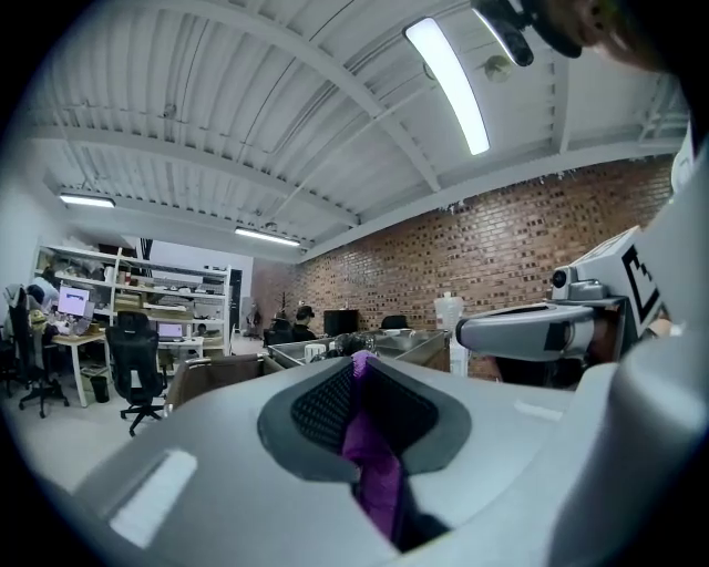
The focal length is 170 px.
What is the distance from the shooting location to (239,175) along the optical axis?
1916 mm

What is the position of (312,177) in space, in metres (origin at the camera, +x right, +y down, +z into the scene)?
(-0.646, -1.409, 2.319)

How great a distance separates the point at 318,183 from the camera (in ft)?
7.961

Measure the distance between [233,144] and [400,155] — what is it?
221.2 centimetres

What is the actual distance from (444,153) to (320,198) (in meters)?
2.018

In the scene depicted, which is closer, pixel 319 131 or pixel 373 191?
pixel 319 131

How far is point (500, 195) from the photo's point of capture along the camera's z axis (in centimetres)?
161.0

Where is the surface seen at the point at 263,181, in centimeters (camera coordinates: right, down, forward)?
(-137.5, -133.2, 214.0)

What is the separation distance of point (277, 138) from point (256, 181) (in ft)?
2.356

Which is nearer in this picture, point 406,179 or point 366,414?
point 366,414

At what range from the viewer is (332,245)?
352.4 cm

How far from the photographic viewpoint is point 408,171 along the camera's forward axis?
7.008 feet

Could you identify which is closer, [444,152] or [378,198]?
[444,152]

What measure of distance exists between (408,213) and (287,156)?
6.353ft

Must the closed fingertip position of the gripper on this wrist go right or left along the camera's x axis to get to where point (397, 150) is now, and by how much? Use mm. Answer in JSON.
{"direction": "right", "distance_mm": 517}

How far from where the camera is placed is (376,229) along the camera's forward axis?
9.322 feet

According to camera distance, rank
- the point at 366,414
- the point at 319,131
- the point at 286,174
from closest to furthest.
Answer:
1. the point at 366,414
2. the point at 319,131
3. the point at 286,174

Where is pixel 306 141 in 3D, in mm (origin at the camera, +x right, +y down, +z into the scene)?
(-611, -1609, 1738)

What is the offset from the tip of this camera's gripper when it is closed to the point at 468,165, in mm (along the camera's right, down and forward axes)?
(1506, -1467, 1679)

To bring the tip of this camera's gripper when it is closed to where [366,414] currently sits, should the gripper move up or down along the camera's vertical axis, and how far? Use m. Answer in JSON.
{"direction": "down", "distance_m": 0.045}

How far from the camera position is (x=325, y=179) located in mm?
2367

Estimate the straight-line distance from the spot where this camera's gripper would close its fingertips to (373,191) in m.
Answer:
2.812

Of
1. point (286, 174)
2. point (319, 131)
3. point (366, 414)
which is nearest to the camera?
point (366, 414)

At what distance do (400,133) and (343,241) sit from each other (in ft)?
7.122

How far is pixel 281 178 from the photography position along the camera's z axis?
2.300 metres

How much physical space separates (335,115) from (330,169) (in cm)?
78.9

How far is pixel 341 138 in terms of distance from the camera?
1724 millimetres
